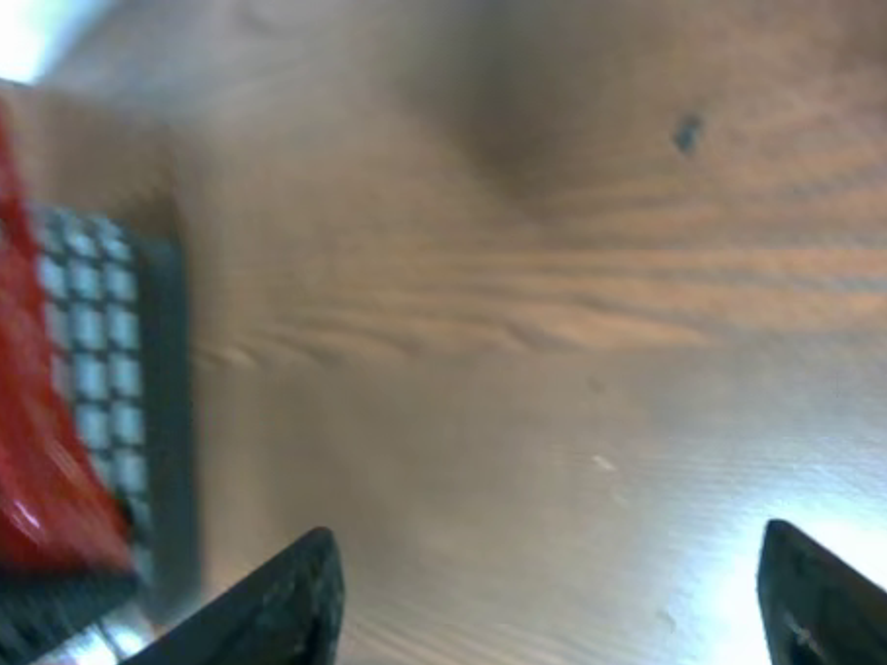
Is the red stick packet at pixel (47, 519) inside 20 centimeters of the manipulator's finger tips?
yes
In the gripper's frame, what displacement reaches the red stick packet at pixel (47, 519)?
left: 10.8 centimeters / down: 2.1 centimeters / forward: 3.7 centimeters
